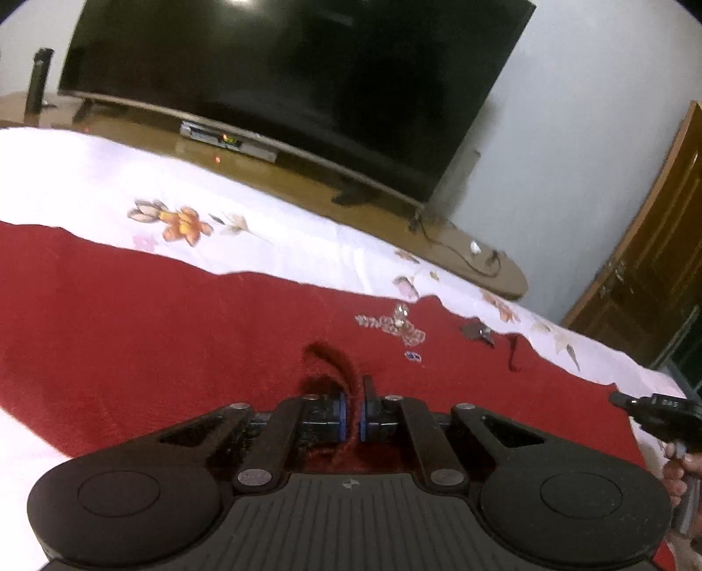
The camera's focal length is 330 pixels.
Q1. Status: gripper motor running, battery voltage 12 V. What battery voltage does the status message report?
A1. The status message reports a battery voltage of 12 V.

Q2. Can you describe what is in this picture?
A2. A black gripper holds a pinched-up fold of red cloth on a white flowered sheet, with a dark screen and a wooden door behind and a hand holding another black device at the right.

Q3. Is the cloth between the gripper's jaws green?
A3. No, the cloth between the jaws is red.

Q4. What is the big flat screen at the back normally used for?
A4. Watching shows and videos

Q5. how far between the red garment at [154, 316] and pixel [273, 338]
Give it in mm.
A5. 69mm

Q6. What distance is there between the large dark television at [285, 66] and pixel [577, 164], in mm?
A6. 1087mm

Q7. Measure how far the low wooden stand at [483, 264] and the point at [391, 325] are from each other. Give it in mm.
A7. 753mm

